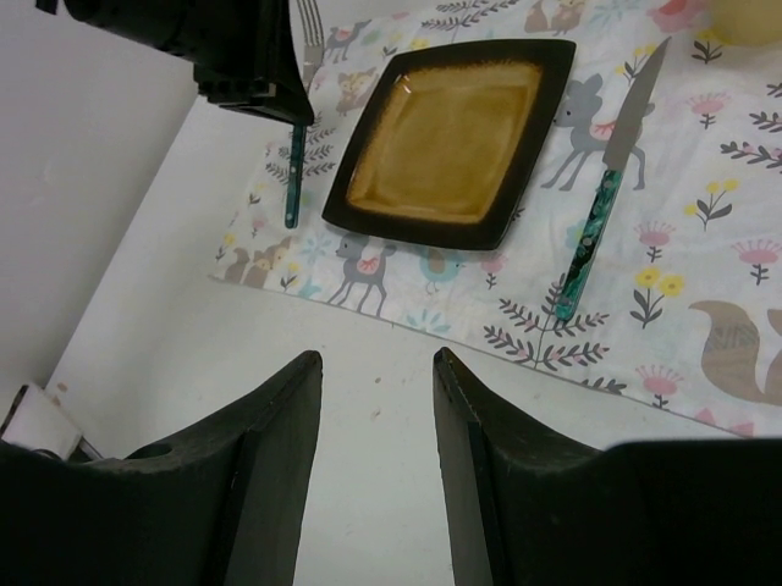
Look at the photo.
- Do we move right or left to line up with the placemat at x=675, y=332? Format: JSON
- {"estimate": "right"}
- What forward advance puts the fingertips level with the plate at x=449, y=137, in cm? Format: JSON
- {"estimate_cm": 30.7}
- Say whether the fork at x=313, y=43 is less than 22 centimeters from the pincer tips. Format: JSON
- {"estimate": false}
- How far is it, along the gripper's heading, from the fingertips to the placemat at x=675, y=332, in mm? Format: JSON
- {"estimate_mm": 86}
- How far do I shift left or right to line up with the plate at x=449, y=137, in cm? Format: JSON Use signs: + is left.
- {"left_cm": -5.7}
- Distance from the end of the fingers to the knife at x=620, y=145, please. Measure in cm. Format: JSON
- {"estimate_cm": 29.1}
